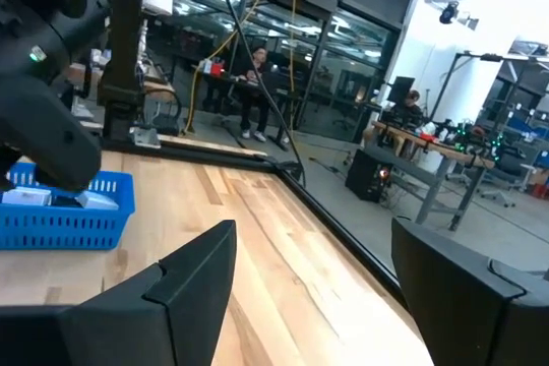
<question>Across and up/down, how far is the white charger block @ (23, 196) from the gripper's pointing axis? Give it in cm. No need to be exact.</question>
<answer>left: 30 and down: 8</answer>
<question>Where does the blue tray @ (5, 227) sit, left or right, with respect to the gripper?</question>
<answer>left</answer>
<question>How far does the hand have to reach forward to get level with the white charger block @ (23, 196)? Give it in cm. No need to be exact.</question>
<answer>23</answer>
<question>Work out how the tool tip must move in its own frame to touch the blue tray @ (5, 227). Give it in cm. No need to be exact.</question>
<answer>left: 29, down: 10 and forward: 19</answer>
